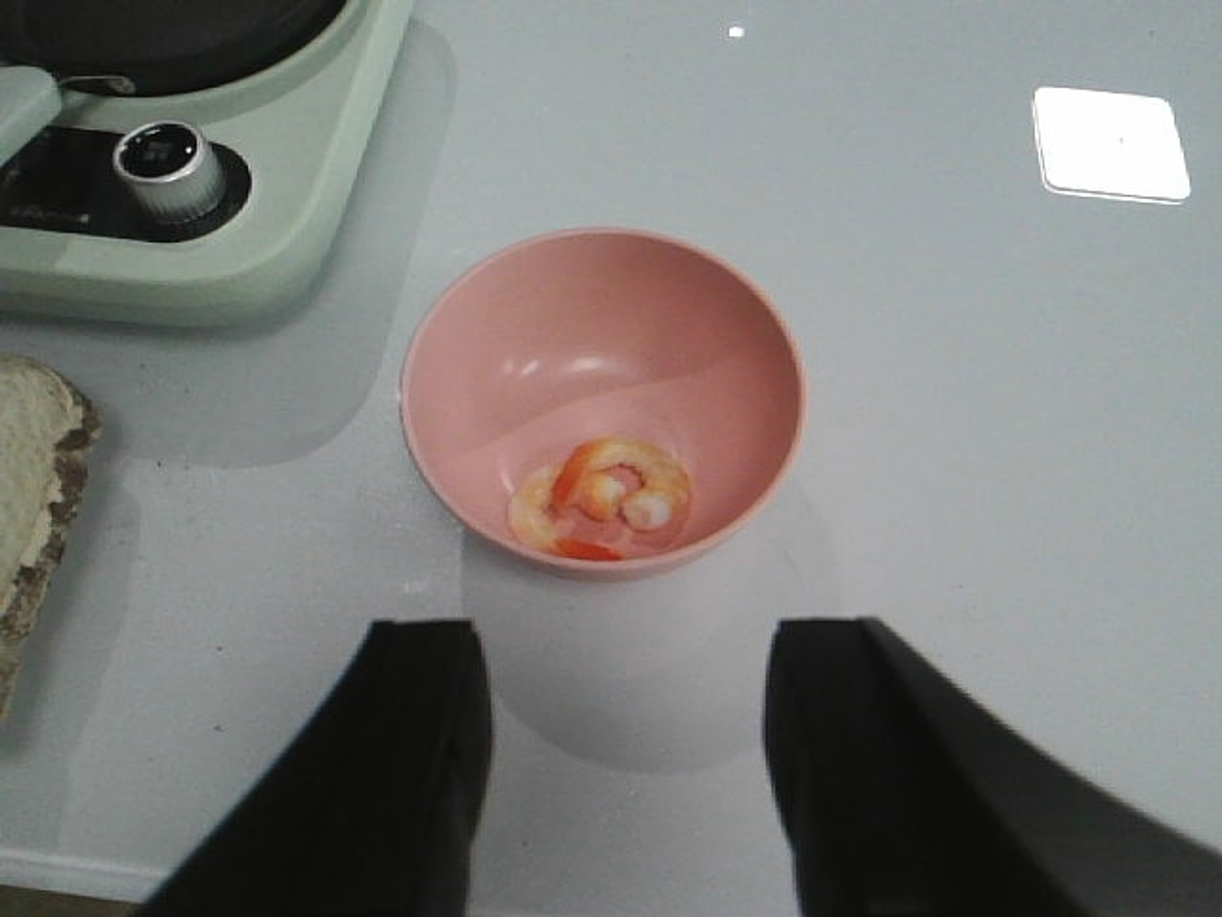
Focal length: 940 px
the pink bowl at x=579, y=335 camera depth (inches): 14.2
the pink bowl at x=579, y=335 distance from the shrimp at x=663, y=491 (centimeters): 7.1
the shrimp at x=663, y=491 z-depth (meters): 0.334
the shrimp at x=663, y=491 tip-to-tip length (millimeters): 47
